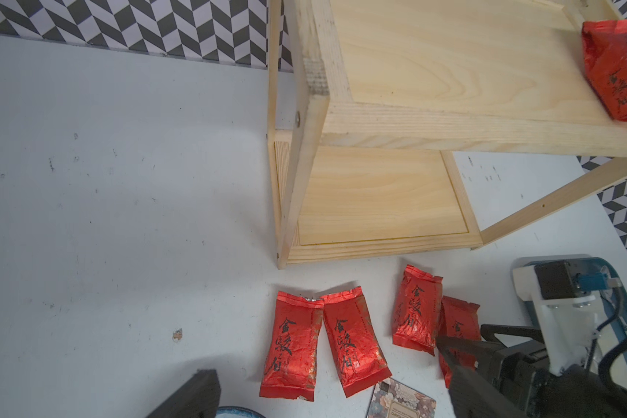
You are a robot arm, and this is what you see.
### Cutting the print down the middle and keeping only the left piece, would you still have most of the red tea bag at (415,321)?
no

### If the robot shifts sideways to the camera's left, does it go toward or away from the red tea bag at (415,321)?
away from

